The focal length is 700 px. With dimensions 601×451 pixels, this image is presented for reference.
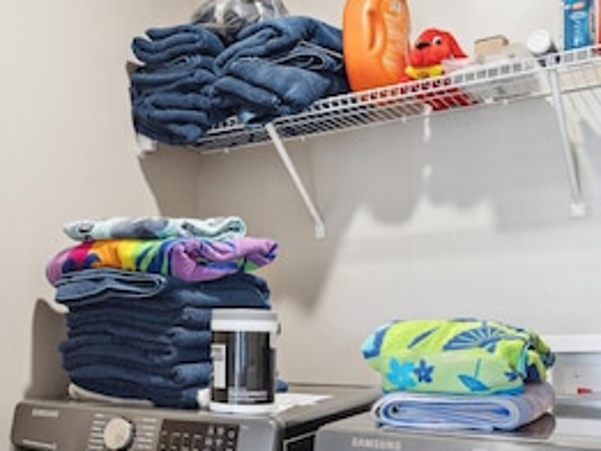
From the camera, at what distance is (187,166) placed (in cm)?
218

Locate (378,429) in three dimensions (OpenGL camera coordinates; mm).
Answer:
(122, -327, -1099)

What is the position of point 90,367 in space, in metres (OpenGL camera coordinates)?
(-0.45, -0.30, -1.44)

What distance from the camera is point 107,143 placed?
6.07ft

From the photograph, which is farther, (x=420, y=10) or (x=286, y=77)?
(x=420, y=10)

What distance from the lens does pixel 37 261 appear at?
1.59 meters

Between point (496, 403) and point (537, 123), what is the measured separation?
87 centimetres

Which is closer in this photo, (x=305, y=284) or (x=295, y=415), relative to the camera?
(x=295, y=415)

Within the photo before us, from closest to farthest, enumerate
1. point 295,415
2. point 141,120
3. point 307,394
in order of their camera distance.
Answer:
point 295,415 < point 307,394 < point 141,120

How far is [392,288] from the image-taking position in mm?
1874

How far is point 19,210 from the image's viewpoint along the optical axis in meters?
1.56

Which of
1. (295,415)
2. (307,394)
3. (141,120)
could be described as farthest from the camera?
(141,120)

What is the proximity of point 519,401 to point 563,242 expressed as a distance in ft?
2.18

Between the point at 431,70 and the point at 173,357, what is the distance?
2.79 ft

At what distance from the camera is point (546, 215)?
5.65 ft

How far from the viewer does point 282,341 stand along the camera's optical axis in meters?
2.01

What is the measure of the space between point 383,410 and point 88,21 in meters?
1.27

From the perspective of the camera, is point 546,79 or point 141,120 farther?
point 141,120

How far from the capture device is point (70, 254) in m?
1.49

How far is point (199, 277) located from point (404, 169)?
74 centimetres

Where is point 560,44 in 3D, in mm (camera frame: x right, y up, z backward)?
(553, 378, -1651)

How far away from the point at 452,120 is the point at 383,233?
328 mm

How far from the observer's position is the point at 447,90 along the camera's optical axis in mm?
1631
